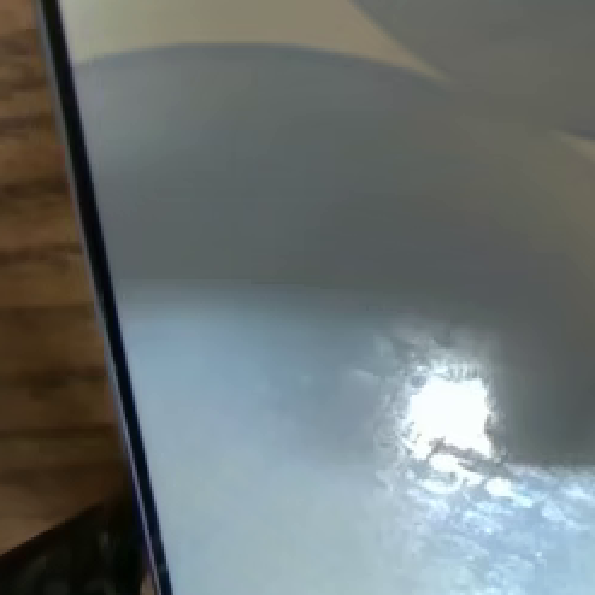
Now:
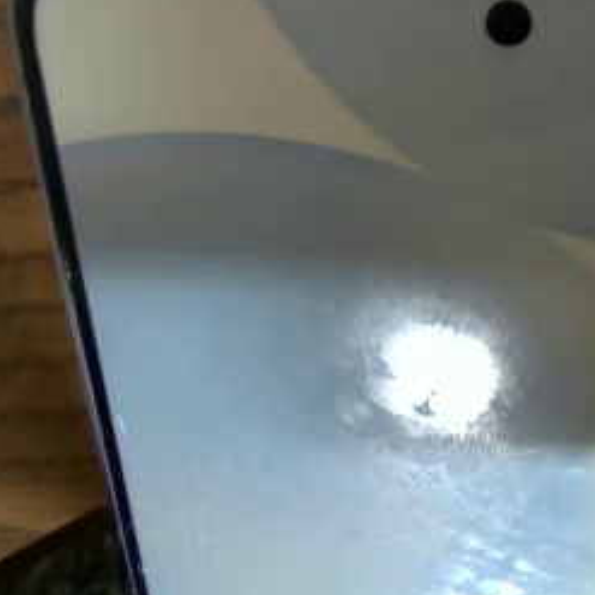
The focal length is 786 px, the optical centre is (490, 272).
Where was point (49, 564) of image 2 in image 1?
on the gripper
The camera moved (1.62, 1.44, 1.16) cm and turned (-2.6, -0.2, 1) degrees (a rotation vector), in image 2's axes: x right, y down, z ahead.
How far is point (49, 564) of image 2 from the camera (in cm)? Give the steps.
In image 1: it moves with the camera, so can't triangulate
Depth: about 7.8 cm
